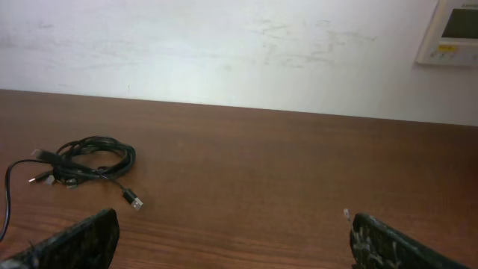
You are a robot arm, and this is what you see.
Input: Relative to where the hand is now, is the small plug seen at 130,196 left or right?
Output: Looks like left.
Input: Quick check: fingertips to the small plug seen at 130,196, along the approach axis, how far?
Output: 18.9 centimetres in the pointing direction.
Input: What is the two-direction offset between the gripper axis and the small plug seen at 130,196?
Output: You'd move 14.6 centimetres left and 14.3 centimetres down.
